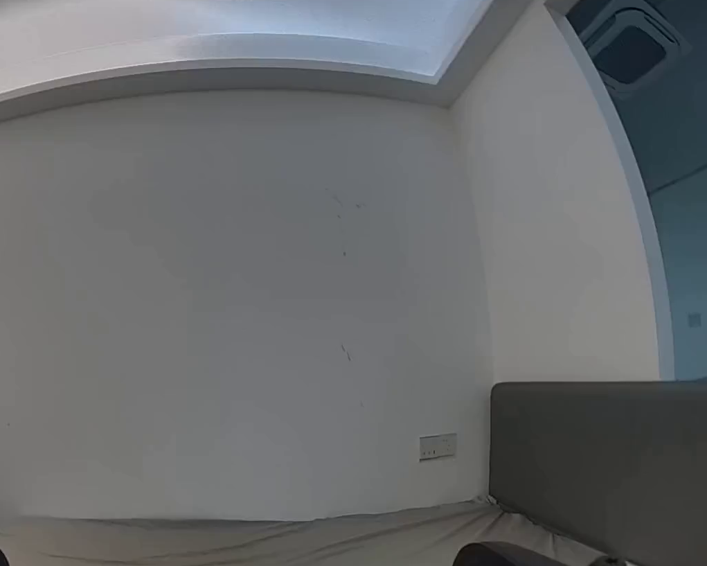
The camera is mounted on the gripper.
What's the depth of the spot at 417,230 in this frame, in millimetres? The spot at 417,230 has a depth from the camera of 1733 millimetres.
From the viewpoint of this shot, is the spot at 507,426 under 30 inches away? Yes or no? No.
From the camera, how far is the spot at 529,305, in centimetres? The depth of the spot at 529,305 is 150.6 centimetres.
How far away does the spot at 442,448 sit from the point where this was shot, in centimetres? Measured from the camera, the spot at 442,448 is 153.6 centimetres away.
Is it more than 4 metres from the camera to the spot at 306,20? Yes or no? No.
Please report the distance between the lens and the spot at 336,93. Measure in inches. From the lens, the spot at 336,93 is about 71.5 inches away.
